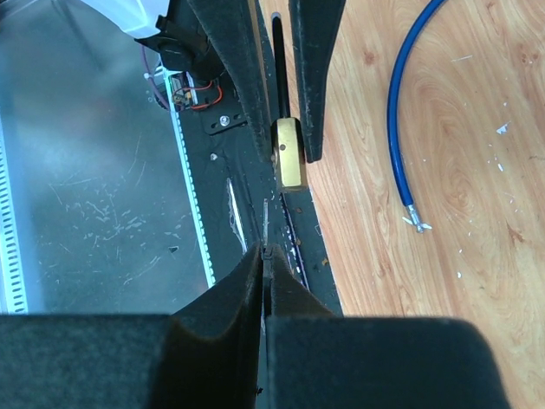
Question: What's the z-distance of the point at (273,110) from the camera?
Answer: approximately 0.146 m

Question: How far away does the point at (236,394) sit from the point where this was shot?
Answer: approximately 0.064 m

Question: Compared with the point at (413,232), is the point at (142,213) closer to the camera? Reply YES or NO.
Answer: NO

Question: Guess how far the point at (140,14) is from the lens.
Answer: approximately 0.364 m

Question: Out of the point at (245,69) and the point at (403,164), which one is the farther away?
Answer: the point at (403,164)

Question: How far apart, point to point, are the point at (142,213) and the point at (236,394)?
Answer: approximately 0.519 m

